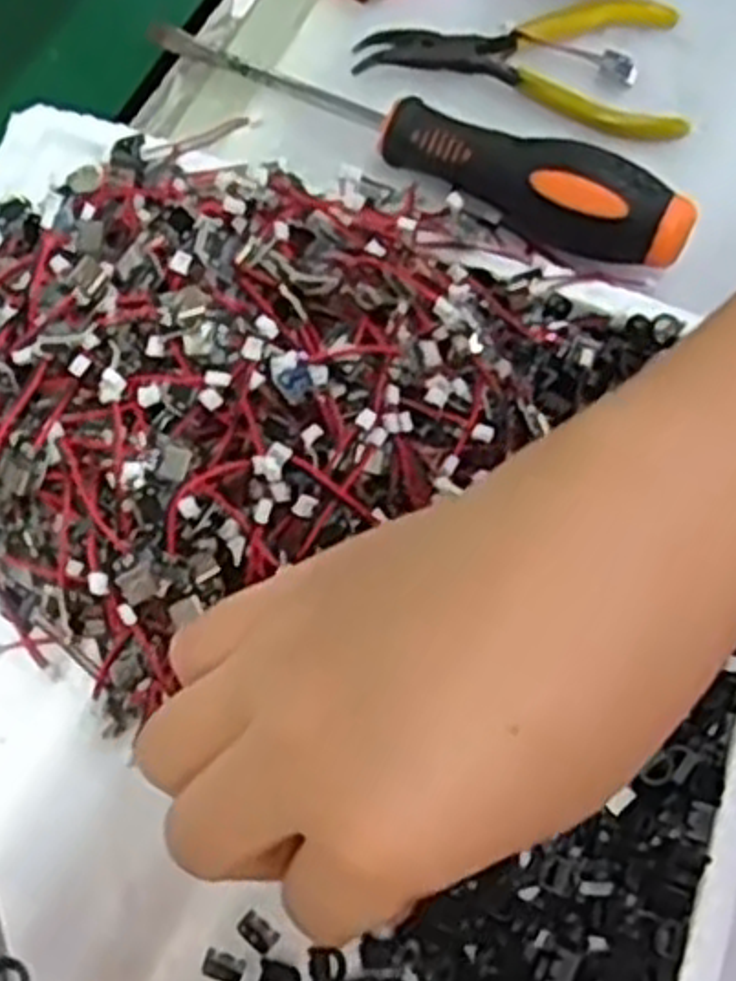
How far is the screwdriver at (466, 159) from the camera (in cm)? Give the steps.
Opposite edges: (154, 40), (696, 221)
True size across the line of sight ~ 19.2 cm
Apparent size = sqrt((696 - 154)**2 + (221 - 40)**2) = 571 px
Focal length ~ 1130 px
Distance from the camera = focal length * true size / apparent size = 1130 * 19.2 / 571 = 38.0 cm
